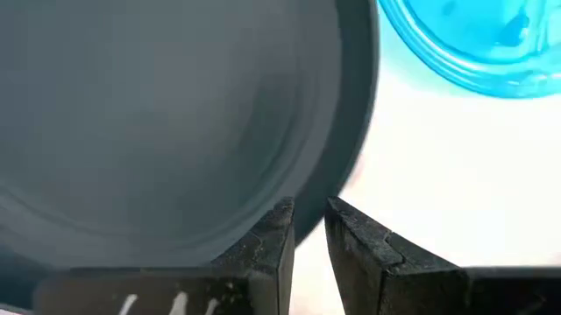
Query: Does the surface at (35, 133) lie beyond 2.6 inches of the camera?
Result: yes
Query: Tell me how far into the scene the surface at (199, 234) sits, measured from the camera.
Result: 142 millimeters
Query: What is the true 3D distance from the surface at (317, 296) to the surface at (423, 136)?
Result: 105 millimeters
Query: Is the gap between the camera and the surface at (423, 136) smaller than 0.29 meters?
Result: yes
